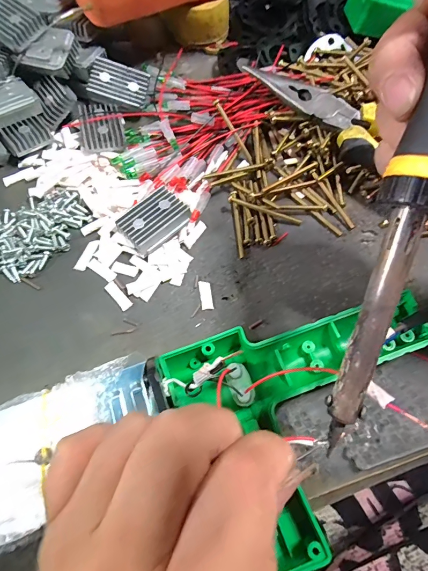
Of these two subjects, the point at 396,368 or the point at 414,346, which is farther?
the point at 396,368

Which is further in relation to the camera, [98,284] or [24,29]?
[24,29]

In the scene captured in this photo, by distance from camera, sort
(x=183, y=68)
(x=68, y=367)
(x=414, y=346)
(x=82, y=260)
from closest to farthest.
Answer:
(x=414, y=346) → (x=68, y=367) → (x=82, y=260) → (x=183, y=68)

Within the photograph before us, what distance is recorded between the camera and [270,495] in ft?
0.330

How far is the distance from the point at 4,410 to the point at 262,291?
16.8 centimetres

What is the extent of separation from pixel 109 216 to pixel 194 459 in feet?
0.631

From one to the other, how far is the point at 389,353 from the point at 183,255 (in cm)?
14.2

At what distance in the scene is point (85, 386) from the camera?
0.603 feet

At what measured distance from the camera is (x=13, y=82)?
27.3cm

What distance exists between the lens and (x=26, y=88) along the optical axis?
27.1cm

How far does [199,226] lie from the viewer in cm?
25.4

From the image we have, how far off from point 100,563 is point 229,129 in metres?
0.274

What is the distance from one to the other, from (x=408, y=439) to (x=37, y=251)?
267mm

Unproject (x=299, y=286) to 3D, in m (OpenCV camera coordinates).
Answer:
(0.059, 0.001, 0.240)

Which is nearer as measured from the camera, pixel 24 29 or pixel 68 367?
pixel 68 367

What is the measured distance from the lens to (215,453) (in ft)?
0.361

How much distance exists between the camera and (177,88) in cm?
29.6

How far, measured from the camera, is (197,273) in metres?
0.241

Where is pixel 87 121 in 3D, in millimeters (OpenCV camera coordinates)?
(-98, -126, 266)

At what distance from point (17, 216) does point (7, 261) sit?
0.037 meters

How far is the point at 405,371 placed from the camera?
0.224 m

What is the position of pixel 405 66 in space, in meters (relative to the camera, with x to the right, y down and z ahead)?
(0.067, -0.076, 0.121)

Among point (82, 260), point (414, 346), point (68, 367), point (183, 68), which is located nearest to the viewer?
point (414, 346)
